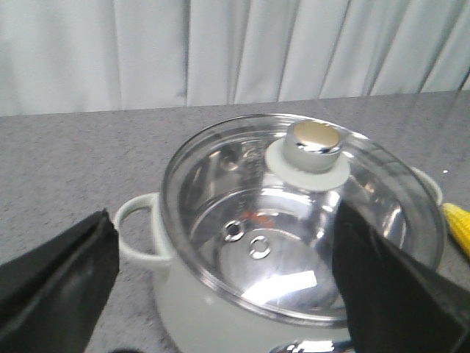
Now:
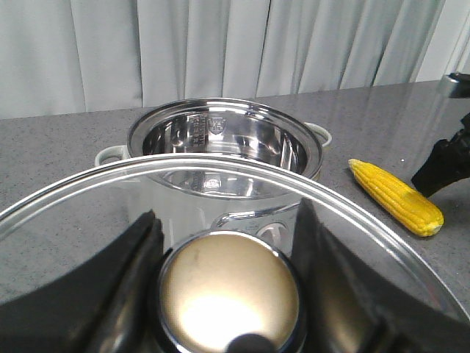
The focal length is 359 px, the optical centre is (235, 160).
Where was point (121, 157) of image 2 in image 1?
[150, 210]
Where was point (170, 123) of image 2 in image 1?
[218, 152]
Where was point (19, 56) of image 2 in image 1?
[46, 45]
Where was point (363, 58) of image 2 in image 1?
[457, 56]
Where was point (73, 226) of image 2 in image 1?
hidden
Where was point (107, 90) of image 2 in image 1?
[146, 86]
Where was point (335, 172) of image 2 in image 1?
hidden
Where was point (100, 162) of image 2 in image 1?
[120, 220]
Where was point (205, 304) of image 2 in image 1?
out of view
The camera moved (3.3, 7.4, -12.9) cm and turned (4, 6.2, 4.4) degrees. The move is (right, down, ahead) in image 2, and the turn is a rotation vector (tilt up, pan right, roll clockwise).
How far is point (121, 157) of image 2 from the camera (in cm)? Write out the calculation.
Same point in image 1: (150, 210)
Lens distortion: small
Corrected for the turn = (150, 210) rotated by (-4, -6.2, -4.4) degrees = (112, 246)
Disparity in y = 246 − 157 = 89 px
Pixels from centre = 246 − 160 = 86 px
Depth = (focal length × move down − pixels from centre × move ahead) / disparity = (359 × 7.4 − 86 × (-12.9)) / 89 = (2656.6 − (-1109.4)) / 89 = 3766 / 89 = 42.3 cm
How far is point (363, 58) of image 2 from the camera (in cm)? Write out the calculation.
Same point in image 1: (457, 56)
Lens distortion: small
Corrected for the turn = (457, 56) rotated by (-4, -6.2, -4.4) degrees = (396, 74)
Disparity in x = 396 − 363 = 33 px
Pixels from centre = 396 − 235 = 161 px
Depth = (focal length × move right − pixels from centre × move ahead) / disparity = (359 × 3.3 − 161 × (-12.9)) / 33 = (1184.7 − (-2076.9)) / 33 = 3261.6 / 33 = 98.8 cm
